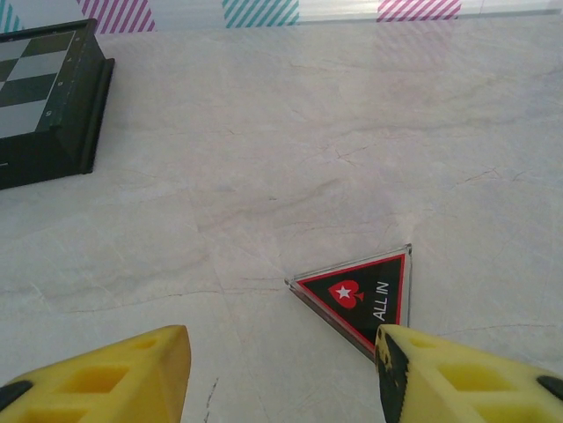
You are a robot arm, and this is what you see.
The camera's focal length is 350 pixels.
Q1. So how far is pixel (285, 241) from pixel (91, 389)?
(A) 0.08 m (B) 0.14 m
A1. B

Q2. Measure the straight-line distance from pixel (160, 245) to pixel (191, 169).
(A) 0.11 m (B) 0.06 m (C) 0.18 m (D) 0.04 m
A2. B

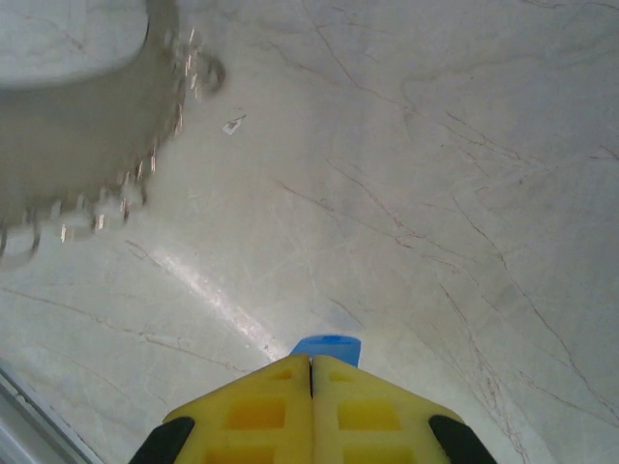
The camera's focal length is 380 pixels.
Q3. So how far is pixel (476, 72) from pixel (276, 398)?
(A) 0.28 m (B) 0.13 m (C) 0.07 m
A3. B

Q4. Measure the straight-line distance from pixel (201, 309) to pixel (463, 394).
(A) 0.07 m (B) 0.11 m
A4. B

